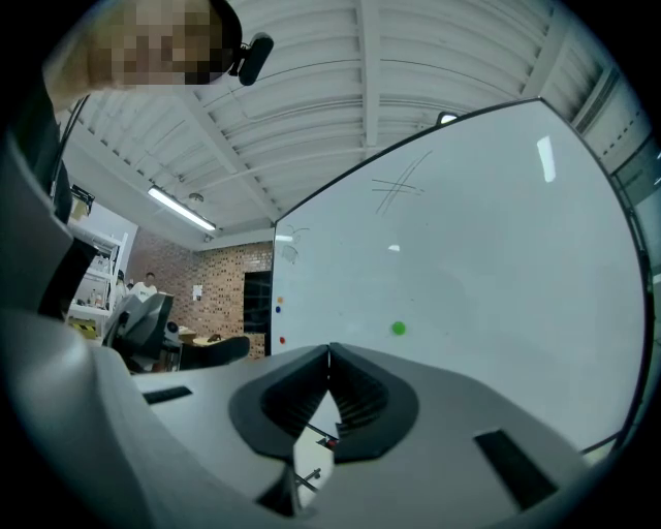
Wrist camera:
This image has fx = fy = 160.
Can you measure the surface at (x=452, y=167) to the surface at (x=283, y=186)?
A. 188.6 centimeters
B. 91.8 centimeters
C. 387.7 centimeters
A
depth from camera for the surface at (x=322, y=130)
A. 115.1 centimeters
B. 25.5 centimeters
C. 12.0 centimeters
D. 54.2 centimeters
A
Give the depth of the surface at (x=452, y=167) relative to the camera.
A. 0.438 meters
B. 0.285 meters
B
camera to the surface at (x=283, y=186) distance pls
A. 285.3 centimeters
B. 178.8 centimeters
B
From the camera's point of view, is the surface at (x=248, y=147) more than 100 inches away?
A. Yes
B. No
B
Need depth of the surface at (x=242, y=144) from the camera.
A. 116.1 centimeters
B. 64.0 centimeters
A
